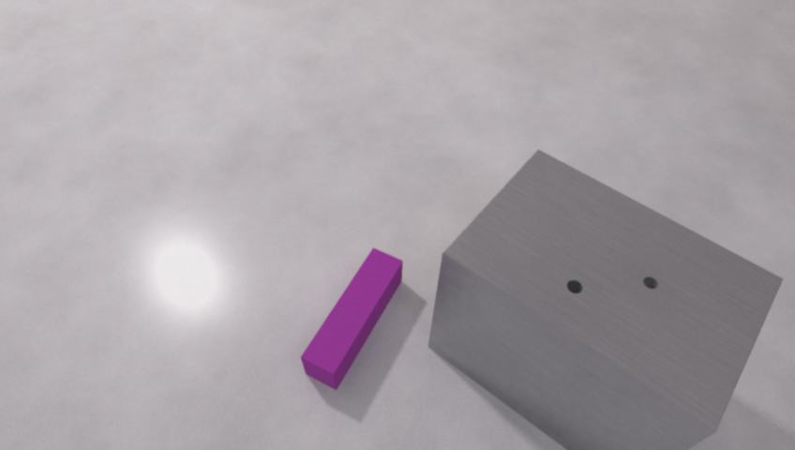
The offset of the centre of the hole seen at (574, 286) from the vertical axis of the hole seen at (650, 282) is 2.6 centimetres.
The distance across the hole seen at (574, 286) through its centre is 0.5 centimetres.
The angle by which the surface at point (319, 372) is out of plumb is 0 degrees.
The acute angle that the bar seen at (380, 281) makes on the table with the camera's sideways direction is 63 degrees.
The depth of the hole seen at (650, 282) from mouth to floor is 0.4 centimetres.
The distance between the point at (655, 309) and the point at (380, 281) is 11.7 centimetres.
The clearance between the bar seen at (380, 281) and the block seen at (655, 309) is 2.6 centimetres.
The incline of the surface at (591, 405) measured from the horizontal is 90 degrees.
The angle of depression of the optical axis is 53 degrees.
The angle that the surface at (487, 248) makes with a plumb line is 90 degrees.
